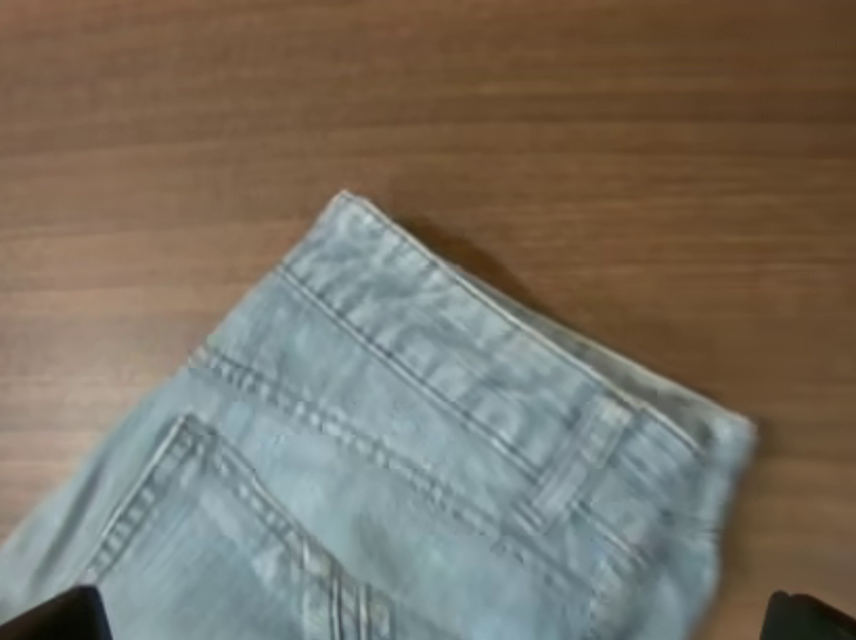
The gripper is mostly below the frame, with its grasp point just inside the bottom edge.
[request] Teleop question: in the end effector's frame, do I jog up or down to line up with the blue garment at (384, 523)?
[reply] Down.
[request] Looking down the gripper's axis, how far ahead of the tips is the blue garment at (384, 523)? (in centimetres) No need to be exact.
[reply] 11cm.
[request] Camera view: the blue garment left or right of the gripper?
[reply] Left.
